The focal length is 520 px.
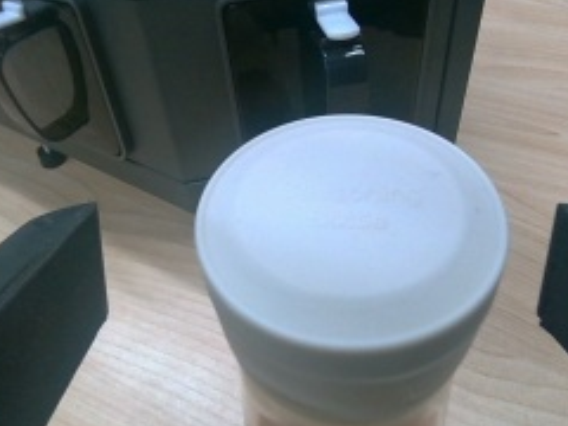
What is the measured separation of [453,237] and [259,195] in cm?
4.1

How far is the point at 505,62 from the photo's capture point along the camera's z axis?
39.0cm

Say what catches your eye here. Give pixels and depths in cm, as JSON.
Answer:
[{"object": "spice jar", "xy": [351, 299], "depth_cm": 9.5}]

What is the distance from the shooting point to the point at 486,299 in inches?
3.68

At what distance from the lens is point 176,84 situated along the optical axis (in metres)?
0.227

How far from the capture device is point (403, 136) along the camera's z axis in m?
0.122

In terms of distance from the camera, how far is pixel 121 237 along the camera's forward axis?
301mm

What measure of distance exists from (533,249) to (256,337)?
22.5 centimetres

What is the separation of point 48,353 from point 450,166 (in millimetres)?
87

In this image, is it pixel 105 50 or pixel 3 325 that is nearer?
pixel 3 325

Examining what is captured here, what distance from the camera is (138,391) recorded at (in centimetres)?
23.8

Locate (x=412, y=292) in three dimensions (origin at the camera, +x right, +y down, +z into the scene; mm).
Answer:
(23, 14, 94)

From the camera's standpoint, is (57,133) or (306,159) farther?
(57,133)

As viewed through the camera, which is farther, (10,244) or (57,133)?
(57,133)

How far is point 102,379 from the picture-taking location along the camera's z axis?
0.797 ft

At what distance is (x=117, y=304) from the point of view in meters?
0.270

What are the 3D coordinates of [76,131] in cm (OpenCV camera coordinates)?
(-11.6, -4.6, 28.4)

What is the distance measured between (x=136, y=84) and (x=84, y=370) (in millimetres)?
138
